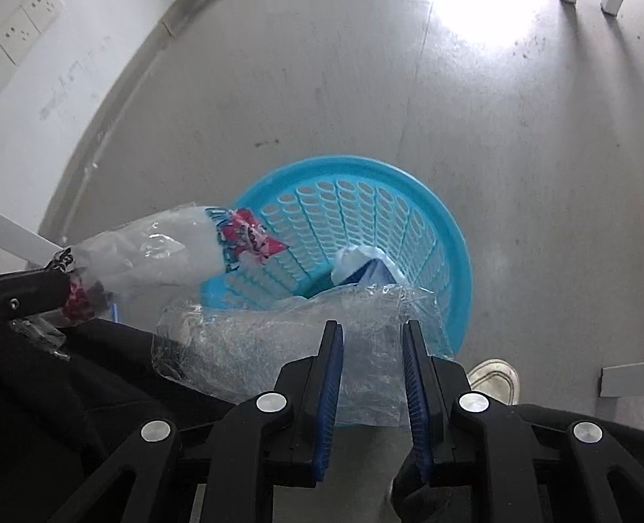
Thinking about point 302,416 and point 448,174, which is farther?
point 448,174

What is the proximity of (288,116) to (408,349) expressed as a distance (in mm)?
699

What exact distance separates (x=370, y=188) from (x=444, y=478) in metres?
0.361

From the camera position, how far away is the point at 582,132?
0.611 meters

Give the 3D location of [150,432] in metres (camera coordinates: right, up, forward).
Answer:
(-0.037, -0.036, 0.068)

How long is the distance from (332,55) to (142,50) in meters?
0.516

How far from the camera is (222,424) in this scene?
2.89 inches

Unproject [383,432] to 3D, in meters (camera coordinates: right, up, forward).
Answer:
(0.086, -0.256, 0.521)

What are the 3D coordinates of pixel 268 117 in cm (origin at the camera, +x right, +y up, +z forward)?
(-11.5, 29.0, 72.8)

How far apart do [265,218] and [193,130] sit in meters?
0.455

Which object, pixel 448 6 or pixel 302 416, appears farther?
pixel 448 6

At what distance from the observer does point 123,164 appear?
0.756m

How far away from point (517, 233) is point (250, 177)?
1.607ft

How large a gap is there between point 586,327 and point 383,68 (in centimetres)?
65.2

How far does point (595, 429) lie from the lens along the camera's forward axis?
0.195 feet

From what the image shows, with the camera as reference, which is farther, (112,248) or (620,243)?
(620,243)

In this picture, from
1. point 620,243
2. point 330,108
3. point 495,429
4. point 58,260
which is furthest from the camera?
point 330,108

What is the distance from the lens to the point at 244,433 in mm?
71

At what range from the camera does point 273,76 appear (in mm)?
765

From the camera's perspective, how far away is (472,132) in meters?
0.649

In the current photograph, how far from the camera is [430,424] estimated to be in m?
0.074

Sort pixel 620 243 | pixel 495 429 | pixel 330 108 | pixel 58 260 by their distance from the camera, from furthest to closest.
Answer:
1. pixel 330 108
2. pixel 620 243
3. pixel 58 260
4. pixel 495 429

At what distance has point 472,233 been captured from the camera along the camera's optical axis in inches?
23.24
